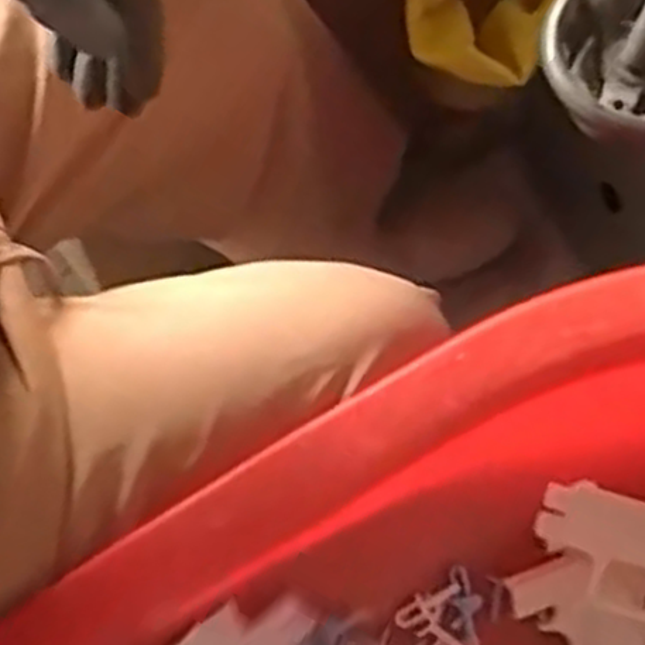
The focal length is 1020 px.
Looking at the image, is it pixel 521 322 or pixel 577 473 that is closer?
pixel 521 322

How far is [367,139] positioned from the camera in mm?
868

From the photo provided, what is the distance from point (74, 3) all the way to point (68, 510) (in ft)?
0.735

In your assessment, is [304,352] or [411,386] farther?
[304,352]

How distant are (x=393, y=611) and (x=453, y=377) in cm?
18.7

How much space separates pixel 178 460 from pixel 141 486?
0.080ft

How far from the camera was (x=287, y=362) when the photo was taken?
0.542 meters

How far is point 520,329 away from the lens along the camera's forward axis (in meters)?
0.480

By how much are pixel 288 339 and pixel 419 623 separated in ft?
0.624

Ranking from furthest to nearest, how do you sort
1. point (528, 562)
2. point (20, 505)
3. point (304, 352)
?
point (528, 562) > point (304, 352) > point (20, 505)

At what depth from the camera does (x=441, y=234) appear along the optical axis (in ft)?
3.433

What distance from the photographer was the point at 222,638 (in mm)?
525

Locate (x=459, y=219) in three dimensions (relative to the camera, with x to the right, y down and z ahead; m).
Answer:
(0.138, -0.104, 1.047)

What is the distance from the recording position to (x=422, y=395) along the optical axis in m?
0.479

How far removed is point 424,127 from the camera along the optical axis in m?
1.174

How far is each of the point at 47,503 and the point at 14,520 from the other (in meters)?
0.016

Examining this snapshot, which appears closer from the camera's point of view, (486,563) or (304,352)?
(304,352)

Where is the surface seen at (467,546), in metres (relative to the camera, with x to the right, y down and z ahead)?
(0.085, 0.132, 0.599)

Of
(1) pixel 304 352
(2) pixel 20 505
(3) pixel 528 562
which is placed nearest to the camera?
(2) pixel 20 505

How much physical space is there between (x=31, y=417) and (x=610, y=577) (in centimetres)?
33.2

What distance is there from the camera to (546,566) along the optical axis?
595mm

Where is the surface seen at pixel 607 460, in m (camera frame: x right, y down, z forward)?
(0.156, 0.076, 0.566)

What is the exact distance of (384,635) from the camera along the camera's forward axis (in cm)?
59.5
